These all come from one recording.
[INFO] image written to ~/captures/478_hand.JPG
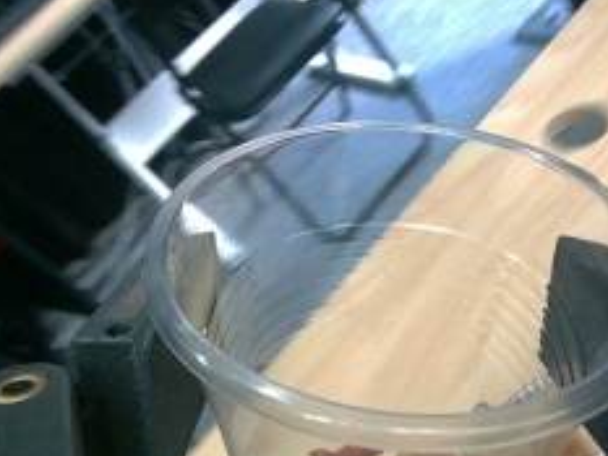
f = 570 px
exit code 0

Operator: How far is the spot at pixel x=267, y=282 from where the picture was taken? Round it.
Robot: It's about 0.12 metres away.
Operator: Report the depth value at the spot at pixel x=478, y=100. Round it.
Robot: Close to 1.53 metres.
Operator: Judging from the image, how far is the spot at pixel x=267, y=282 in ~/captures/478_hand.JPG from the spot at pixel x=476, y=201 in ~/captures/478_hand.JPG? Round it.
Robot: It's about 0.05 metres.
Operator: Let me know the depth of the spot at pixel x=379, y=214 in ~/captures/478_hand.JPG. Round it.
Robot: Its depth is about 0.13 metres.
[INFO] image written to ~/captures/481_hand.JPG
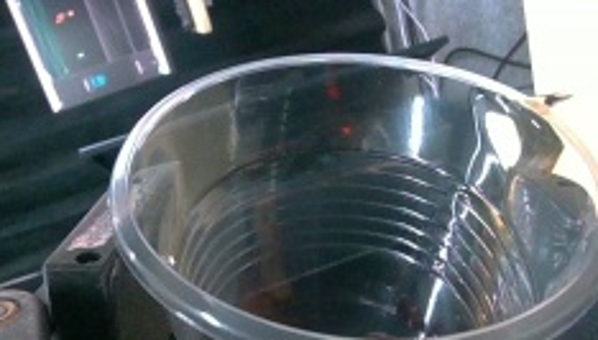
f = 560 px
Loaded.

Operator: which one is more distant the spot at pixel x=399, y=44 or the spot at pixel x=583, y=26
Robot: The spot at pixel x=399, y=44 lies farther out.
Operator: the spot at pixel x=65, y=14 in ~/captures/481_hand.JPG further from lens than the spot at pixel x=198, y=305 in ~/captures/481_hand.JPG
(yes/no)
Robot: yes
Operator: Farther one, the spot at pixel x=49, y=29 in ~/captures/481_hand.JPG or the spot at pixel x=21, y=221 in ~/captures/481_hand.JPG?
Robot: Farther: the spot at pixel x=21, y=221 in ~/captures/481_hand.JPG
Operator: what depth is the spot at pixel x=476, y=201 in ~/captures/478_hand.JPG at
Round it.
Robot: 0.12 metres or so.
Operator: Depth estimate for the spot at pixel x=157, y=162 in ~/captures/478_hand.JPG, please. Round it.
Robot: It's roughly 2.14 metres from the lens.
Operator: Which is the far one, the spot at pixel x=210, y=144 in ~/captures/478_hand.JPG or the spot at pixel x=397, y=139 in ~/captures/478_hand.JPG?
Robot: The spot at pixel x=210, y=144 in ~/captures/478_hand.JPG, it's more distant.
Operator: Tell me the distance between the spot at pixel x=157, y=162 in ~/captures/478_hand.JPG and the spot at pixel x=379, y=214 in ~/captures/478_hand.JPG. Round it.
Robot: Best guess: 2.10 metres.
